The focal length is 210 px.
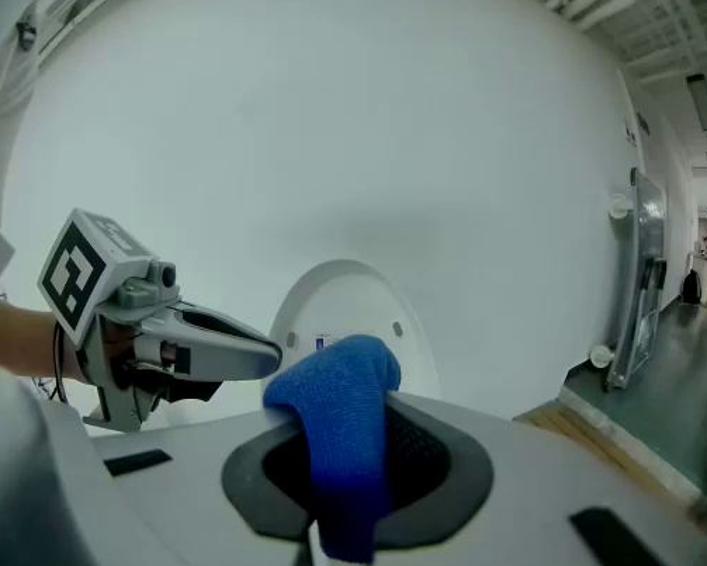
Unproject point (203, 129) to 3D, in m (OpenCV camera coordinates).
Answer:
(-0.404, -0.412, 0.430)

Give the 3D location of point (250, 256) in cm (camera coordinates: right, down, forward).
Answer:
(-25.9, -6.8, 50.6)

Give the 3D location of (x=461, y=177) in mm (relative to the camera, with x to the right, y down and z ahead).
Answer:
(315, -311, 544)

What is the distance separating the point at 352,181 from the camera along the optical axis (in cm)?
51.0

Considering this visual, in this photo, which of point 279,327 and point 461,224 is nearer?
point 279,327

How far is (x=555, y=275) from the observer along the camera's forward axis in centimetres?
66.9

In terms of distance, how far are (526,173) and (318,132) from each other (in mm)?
703

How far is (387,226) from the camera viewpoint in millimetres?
541

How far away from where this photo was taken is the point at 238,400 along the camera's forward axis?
2.073 ft

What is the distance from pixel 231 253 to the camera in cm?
49.8

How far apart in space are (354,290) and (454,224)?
0.35 m

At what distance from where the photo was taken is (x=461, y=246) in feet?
1.90

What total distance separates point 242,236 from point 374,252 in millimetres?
340

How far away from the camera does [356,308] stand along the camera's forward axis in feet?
1.73

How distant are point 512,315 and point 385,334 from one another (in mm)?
511

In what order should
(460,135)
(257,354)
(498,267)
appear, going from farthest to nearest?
(498,267), (460,135), (257,354)

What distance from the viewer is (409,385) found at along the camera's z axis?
52.9cm

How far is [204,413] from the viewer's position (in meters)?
0.62

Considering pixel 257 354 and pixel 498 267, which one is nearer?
pixel 257 354

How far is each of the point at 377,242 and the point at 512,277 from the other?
0.50 m

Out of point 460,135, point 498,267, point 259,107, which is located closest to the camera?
point 259,107

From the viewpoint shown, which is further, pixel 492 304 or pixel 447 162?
pixel 492 304

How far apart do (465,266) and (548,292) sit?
47.1 cm
